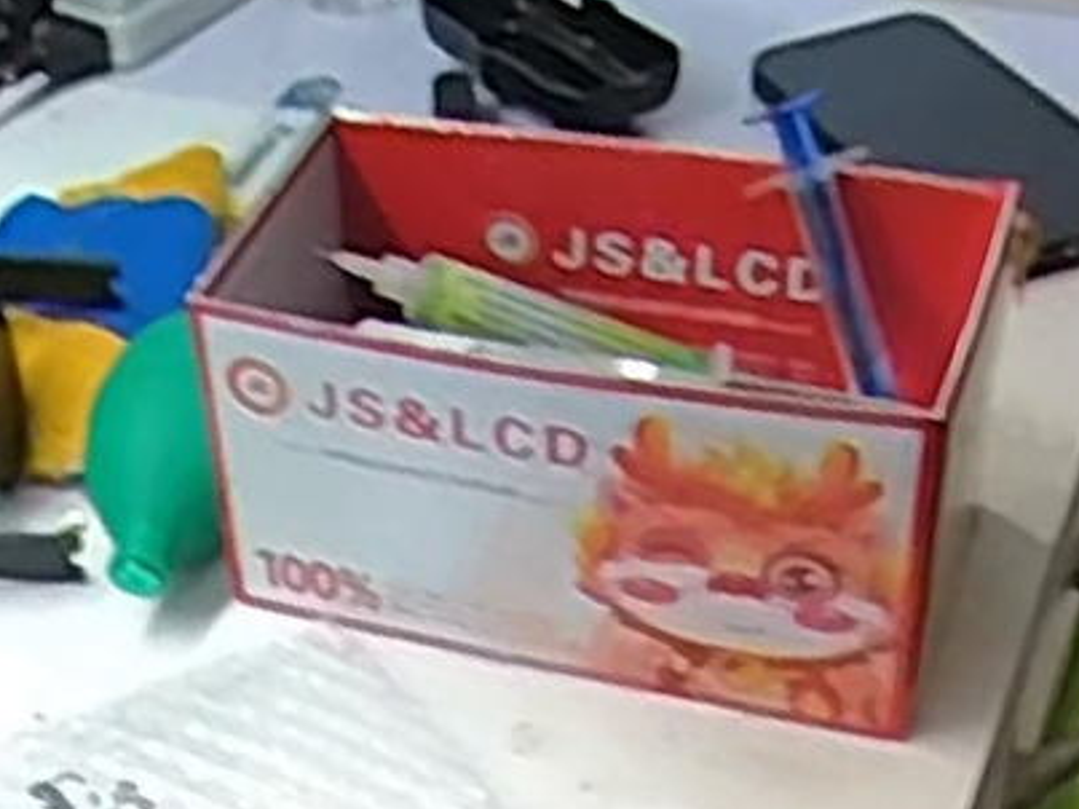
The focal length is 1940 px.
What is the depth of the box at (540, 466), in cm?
46.7
